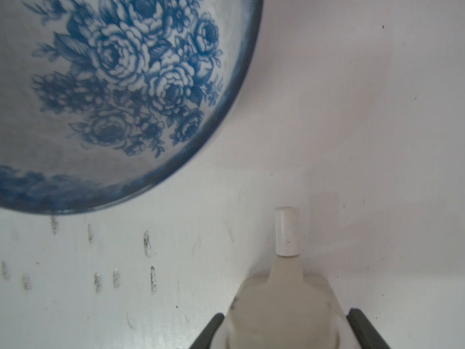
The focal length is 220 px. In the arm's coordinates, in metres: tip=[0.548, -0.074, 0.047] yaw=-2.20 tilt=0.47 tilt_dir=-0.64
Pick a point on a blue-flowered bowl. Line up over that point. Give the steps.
Blue-flowered bowl: pixel (93, 95)
Going straight down, the gripper lands at: (270, 294)
Offset right in the image ≈ -0.081 m
Offset up in the image ≈ 0.092 m
Image right, in the arm's axes = (cos(yaw), sin(yaw)) = (cos(-2.20), sin(-2.20)) = (-0.589, -0.808)
Image up, in the arm's axes = (-sin(yaw), cos(yaw)) = (0.808, -0.589)
Move = offset right × image right + offset up × image up = -0.081 × (-0.589, -0.808) + 0.092 × (0.808, -0.589) = (0.122, 0.011) m
Target = tip + move = (0.548, -0.074) + (0.122, 0.011) = (0.670, -0.063) m
Distance to move = √(0.122² + 0.011²) = 0.122 m
Lined up before the move (within 0.02 m)? 0.122 ≥ 0.02, so no
